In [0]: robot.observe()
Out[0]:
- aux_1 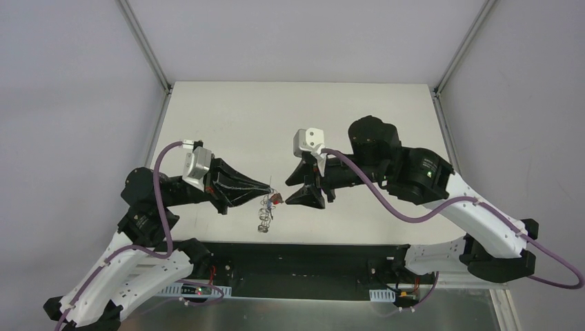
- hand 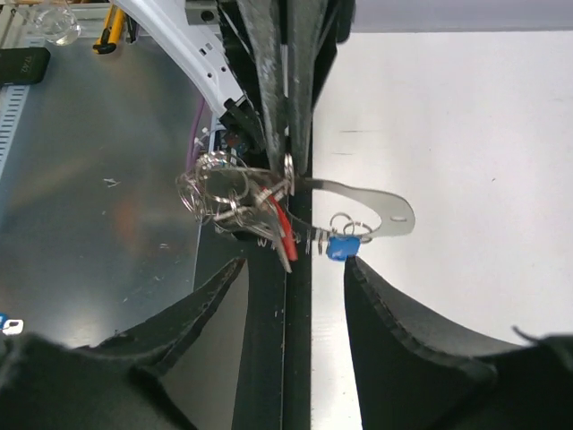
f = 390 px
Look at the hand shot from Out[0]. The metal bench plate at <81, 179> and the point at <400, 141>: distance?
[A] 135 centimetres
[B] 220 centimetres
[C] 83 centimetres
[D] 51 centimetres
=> D
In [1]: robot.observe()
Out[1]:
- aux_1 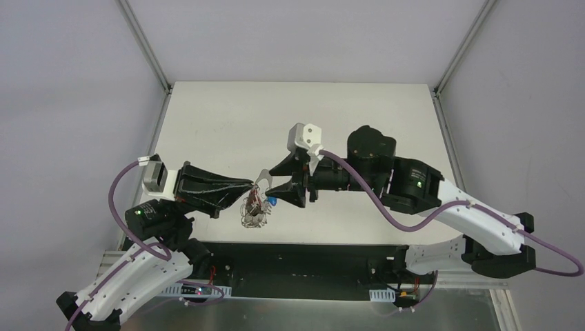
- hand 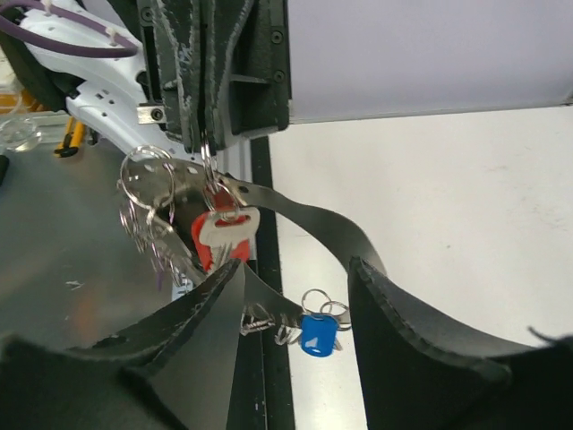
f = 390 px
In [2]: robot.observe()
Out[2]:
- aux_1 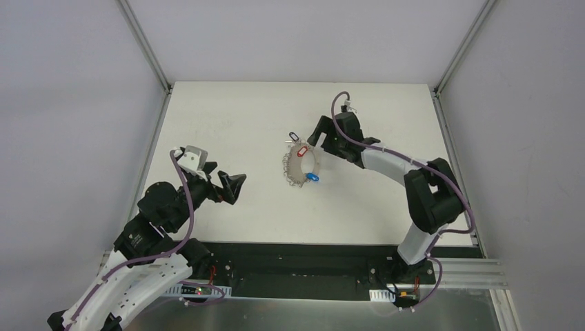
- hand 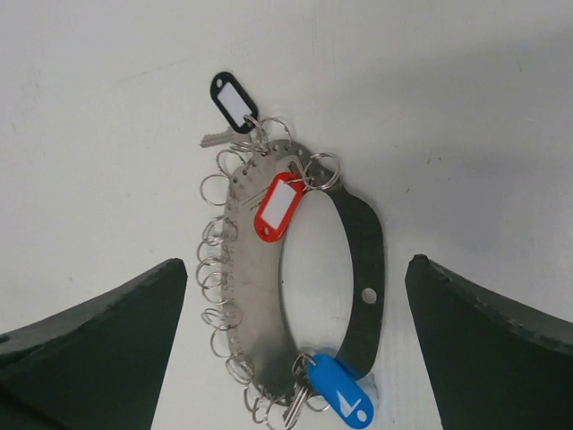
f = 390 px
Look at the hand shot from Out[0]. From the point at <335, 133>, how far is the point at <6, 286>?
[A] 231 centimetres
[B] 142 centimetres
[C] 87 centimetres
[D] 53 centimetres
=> D
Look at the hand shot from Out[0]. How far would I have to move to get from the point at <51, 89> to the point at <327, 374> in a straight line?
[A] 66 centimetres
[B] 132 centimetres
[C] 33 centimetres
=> A
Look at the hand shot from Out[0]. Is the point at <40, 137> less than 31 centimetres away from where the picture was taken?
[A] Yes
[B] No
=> B
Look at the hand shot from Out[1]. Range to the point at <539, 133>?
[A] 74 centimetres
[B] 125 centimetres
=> A
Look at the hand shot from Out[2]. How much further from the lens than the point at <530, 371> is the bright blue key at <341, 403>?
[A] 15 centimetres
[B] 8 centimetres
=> A
